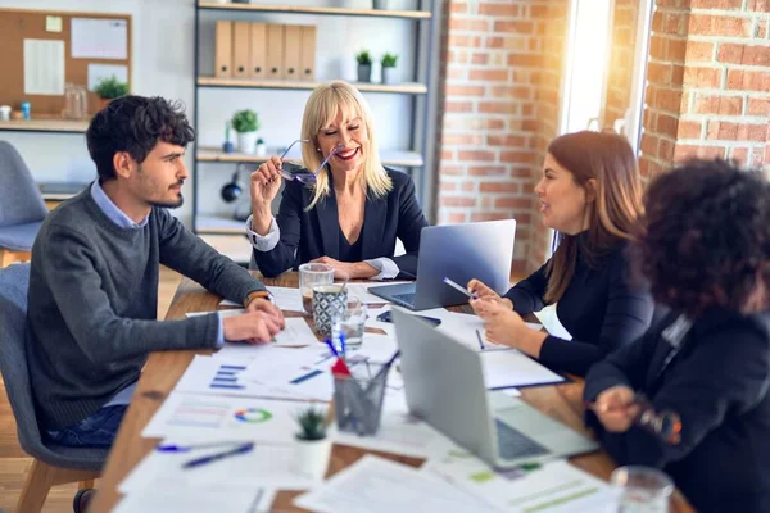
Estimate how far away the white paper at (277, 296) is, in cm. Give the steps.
Edges: (220, 301), (303, 308)
Real span ~ 20.7 cm
Span in the image = sqrt((303 - 220)**2 + (308 - 301)**2) = 83 px
Focal length ~ 1040 px
Depth = focal length * real span / span in the image = 1040 * 20.7 / 83 = 259.4 cm
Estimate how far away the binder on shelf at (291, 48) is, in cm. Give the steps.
Edges: (292, 25), (292, 79)
Real span ~ 28.0 cm
Span in the image = 79 - 25 = 54 px
Depth = focal length * real span / span in the image = 1040 * 28.0 / 54 = 539.3 cm
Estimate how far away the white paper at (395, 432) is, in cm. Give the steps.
Edges: (336, 430), (455, 450)
Real span ~ 19.6 cm
Span in the image = sqrt((455 - 336)**2 + (450 - 430)**2) = 121 px
Depth = focal length * real span / span in the image = 1040 * 19.6 / 121 = 168.5 cm
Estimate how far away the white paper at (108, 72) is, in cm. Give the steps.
Edges: (87, 77), (128, 77)
Real span ~ 21.5 cm
Span in the image = 128 - 87 = 41 px
Depth = focal length * real span / span in the image = 1040 * 21.5 / 41 = 545.4 cm
